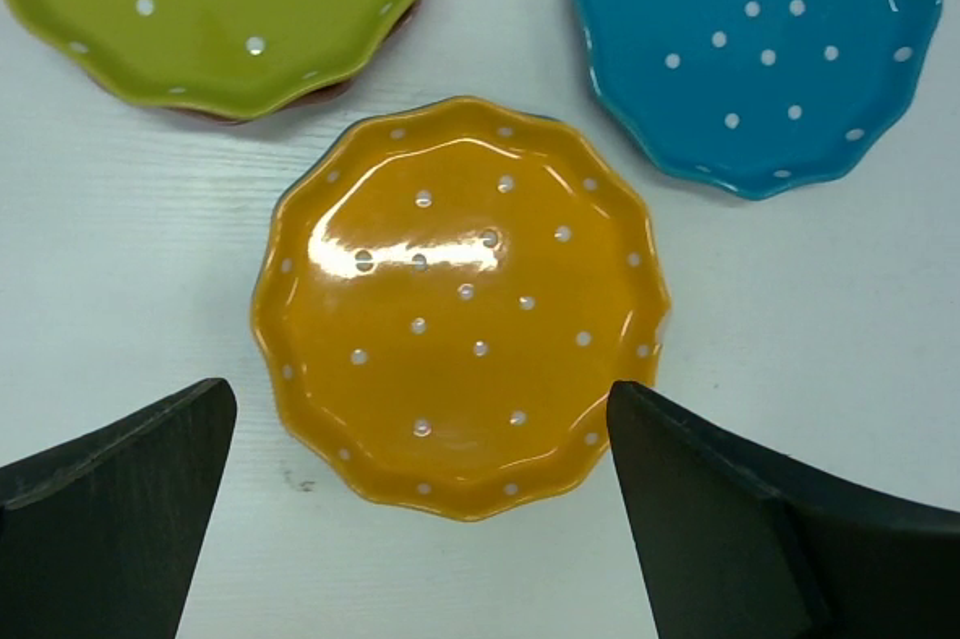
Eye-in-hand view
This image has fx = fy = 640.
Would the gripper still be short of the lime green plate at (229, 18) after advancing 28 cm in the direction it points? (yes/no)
No
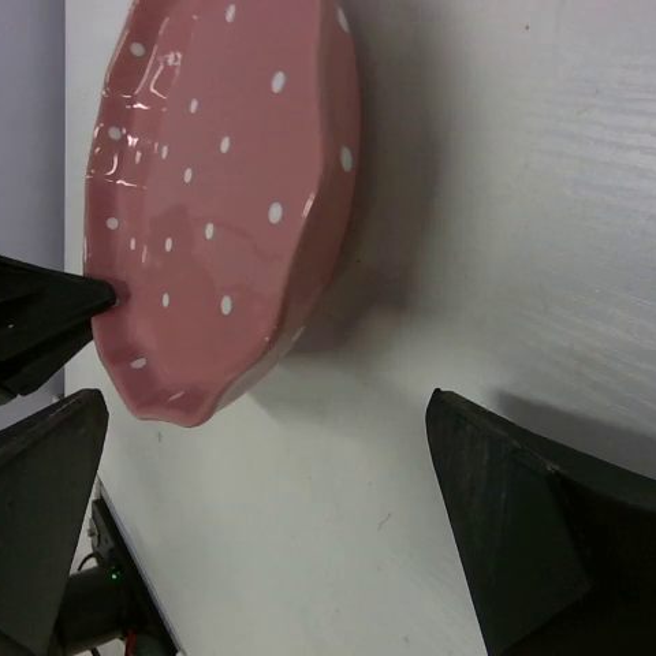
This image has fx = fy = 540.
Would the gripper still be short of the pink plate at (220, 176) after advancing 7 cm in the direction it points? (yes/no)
Yes
